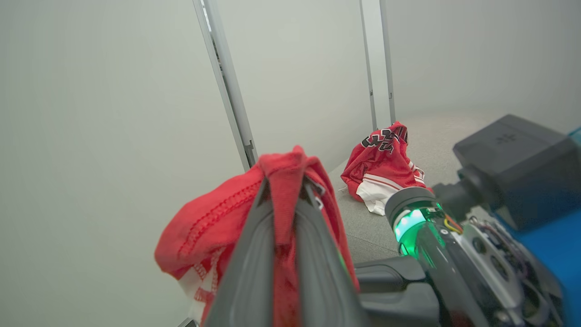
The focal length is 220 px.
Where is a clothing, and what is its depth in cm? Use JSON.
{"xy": [380, 171], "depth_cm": 50.2}
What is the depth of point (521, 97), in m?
0.907
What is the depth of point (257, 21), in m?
0.780
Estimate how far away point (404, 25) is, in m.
1.123
